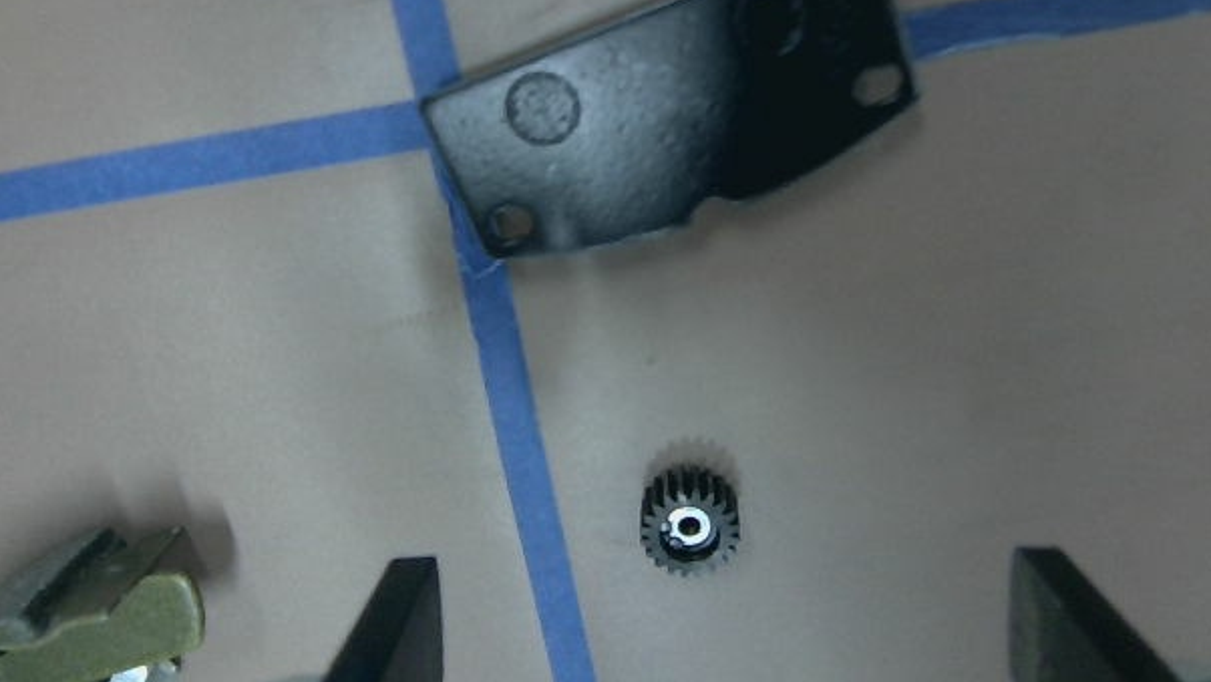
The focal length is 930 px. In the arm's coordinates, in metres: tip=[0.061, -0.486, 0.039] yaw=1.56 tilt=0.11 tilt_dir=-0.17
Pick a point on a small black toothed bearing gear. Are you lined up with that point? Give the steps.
Small black toothed bearing gear: at (688, 503)
Going straight down, the gripper lands at: (708, 447)
Offset right in the picture ≈ -0.005 m
Offset up in the picture ≈ -0.009 m
Picture right, in the arm's axes = (cos(yaw), sin(yaw)) = (cos(1.56), sin(1.56)) = (0.011, 1.000)
Picture up, in the arm's axes = (-sin(yaw), cos(yaw)) = (-1.000, 0.011)
Move = offset right × picture right + offset up × picture up = -0.005 × (0.011, 1.000) + (-0.009) × (-1.000, 0.011) = (0.009, -0.005) m
Goal = tip + move = (0.061, -0.486) + (0.009, -0.005) = (0.070, -0.491) m
Length of the move = √(0.009² + (-0.005)²) = 0.010 m
Lined up (within 0.02 m)? 0.010 < 0.02, so yes
